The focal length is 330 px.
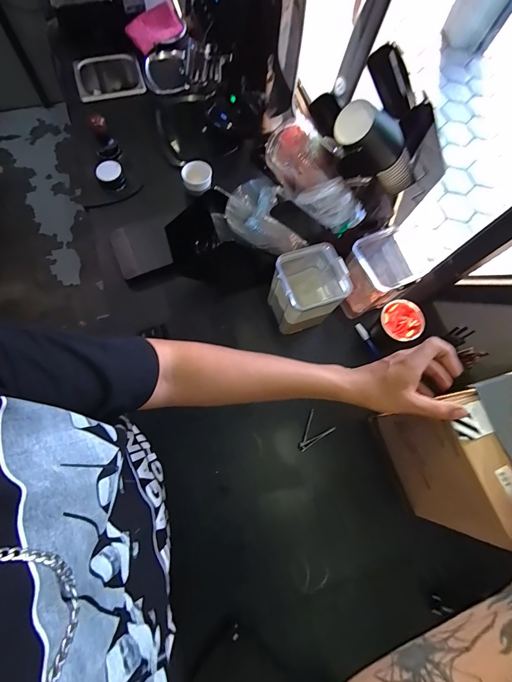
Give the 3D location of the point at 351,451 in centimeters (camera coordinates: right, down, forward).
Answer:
(18.7, 21.7, 68.6)

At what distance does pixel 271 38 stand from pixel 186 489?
942 mm

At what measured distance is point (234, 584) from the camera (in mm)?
572

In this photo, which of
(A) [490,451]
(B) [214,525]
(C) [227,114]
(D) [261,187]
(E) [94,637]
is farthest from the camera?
(C) [227,114]

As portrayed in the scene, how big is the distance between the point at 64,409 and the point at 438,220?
8.049 feet

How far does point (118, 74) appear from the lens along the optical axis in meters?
0.904

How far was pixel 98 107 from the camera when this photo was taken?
0.850 m

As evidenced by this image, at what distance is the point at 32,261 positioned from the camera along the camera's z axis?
65.37 inches

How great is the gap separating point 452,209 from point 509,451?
2296mm

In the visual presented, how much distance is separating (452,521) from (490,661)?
212mm

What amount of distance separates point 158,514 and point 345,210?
0.505 meters

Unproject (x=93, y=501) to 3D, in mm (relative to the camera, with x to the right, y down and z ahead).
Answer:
(-124, 120, 251)

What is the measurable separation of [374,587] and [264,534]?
19.8 cm

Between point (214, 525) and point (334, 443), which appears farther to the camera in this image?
point (334, 443)

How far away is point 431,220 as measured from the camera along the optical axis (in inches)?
84.57

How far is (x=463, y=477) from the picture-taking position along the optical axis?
442 millimetres

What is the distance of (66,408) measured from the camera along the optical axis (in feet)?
0.883

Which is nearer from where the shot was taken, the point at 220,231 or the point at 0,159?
the point at 220,231

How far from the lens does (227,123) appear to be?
83.4 centimetres

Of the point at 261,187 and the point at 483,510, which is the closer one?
the point at 483,510

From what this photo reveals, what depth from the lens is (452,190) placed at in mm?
2279

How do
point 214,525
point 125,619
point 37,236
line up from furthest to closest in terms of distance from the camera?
point 37,236, point 214,525, point 125,619

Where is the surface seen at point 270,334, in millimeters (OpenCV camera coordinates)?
(33, -19, 780)
